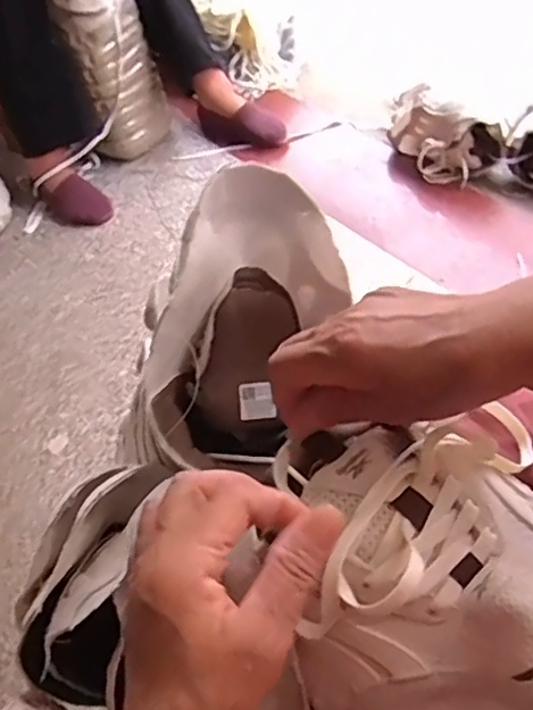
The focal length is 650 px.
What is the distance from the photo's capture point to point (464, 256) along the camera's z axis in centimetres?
110.2

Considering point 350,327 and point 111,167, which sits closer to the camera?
point 350,327

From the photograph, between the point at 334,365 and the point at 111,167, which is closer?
the point at 334,365

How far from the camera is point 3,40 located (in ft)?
4.04

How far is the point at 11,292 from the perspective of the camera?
1.23m

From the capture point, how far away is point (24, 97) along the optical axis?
130.4cm

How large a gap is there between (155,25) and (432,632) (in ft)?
4.28

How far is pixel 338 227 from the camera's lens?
114.5cm

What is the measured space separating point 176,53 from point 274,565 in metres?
1.30

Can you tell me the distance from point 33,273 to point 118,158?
33.8cm

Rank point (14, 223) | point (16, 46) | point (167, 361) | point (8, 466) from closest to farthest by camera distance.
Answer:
point (167, 361), point (8, 466), point (16, 46), point (14, 223)

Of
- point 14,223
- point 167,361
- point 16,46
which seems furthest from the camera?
point 14,223

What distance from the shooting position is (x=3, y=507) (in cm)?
95.8

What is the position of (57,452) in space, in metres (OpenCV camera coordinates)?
(-0.319, 0.151, 1.000)

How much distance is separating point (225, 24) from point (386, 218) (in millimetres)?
572

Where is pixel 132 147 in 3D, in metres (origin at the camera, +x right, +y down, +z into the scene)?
(-0.285, -0.443, 1.421)

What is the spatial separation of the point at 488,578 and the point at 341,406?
10.6cm

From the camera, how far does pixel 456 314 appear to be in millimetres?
296

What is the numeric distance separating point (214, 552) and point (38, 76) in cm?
124.5

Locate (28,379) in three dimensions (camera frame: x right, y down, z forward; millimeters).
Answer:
(-396, 43, 1099)

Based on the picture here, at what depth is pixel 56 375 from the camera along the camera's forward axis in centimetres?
108.7

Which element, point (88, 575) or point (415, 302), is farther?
point (88, 575)

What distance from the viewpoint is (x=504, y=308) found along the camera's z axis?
0.931 ft
